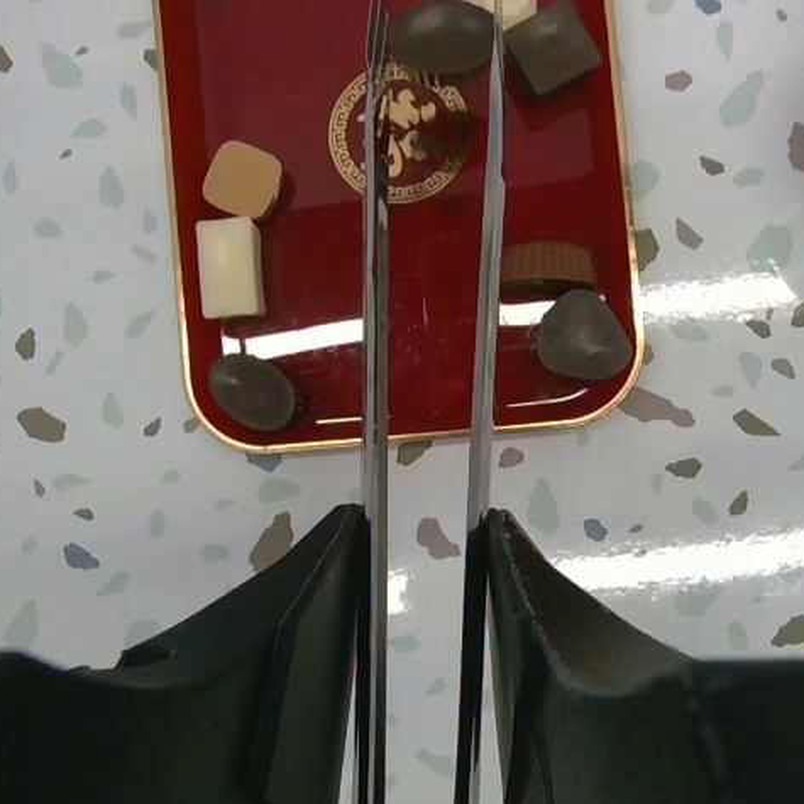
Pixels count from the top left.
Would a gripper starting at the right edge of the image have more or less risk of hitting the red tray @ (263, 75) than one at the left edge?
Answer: less
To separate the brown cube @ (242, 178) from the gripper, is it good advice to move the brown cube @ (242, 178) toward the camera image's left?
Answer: yes
